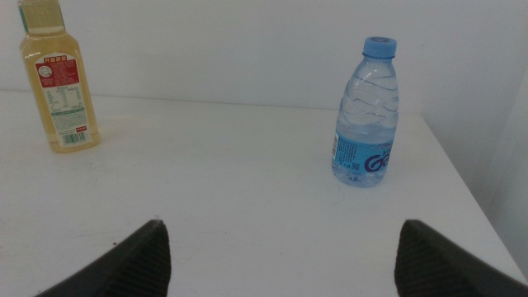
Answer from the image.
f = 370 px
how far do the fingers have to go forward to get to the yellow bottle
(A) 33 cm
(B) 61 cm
A

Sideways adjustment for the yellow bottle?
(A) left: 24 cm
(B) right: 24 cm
A

